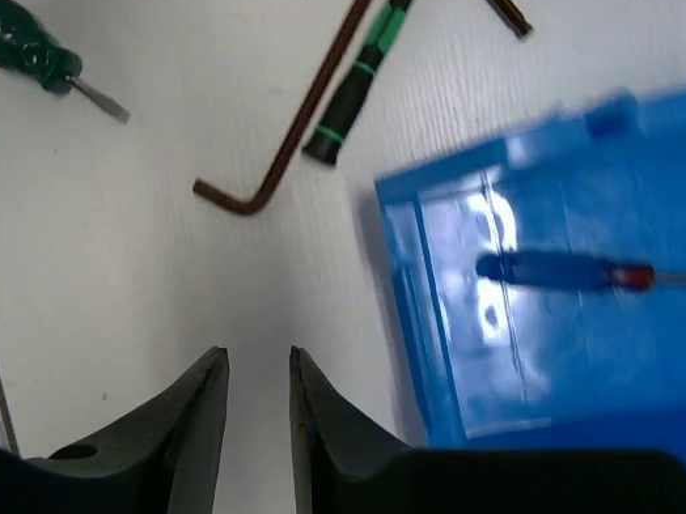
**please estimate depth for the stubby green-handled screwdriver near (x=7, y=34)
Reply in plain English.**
The stubby green-handled screwdriver near (x=7, y=34) sits about 256 millimeters away.

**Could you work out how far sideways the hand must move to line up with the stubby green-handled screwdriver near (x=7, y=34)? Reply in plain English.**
133 millimeters to the left.

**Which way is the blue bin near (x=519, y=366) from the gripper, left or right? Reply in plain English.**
Right, I think.

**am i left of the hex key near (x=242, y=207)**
No.

